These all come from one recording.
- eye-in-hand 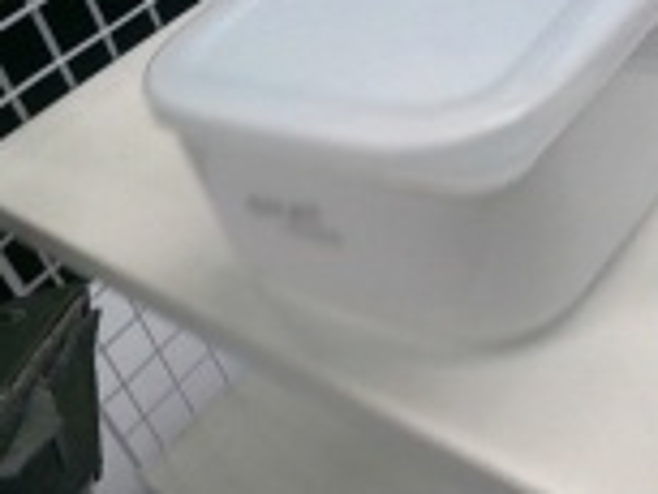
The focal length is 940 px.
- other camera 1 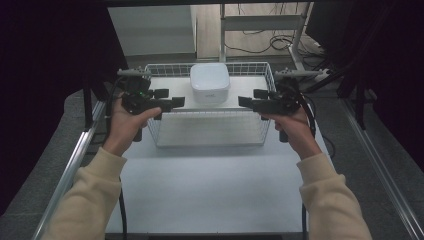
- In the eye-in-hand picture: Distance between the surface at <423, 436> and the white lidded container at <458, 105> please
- 7.2 centimetres
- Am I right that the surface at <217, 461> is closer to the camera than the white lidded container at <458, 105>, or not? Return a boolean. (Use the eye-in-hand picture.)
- false
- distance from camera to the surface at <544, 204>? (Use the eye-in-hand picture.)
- 19.9 centimetres
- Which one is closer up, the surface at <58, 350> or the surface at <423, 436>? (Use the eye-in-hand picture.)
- the surface at <58, 350>
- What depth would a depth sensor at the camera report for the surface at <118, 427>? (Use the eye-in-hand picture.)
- 51.9 centimetres
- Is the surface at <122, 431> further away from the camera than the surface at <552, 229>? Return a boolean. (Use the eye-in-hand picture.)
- true
